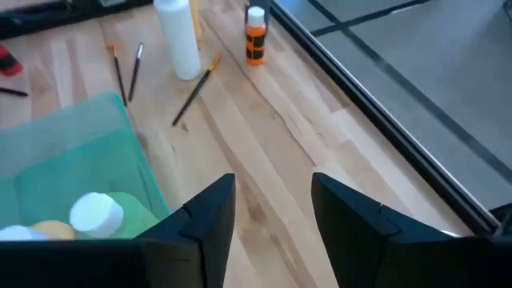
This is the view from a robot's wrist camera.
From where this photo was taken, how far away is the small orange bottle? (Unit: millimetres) 433
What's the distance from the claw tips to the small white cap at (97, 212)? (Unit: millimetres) 139
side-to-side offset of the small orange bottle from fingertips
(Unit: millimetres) 7 left
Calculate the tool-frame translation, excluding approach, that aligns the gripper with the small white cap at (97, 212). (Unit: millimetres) 118 left, 51 down
